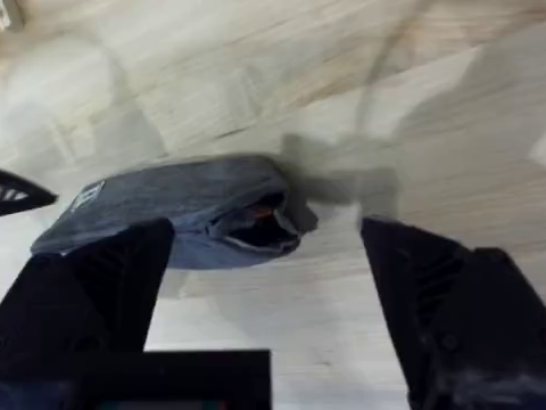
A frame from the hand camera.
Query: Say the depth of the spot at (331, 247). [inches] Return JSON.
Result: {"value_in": 13.0}
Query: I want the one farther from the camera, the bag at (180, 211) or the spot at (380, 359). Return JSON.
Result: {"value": "spot at (380, 359)"}
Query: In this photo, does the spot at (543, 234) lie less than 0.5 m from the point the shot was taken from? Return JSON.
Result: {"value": true}
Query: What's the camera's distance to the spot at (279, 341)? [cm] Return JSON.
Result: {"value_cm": 37.3}
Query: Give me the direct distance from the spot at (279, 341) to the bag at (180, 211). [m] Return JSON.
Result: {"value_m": 0.167}
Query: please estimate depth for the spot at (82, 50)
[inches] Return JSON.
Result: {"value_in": 14.9}
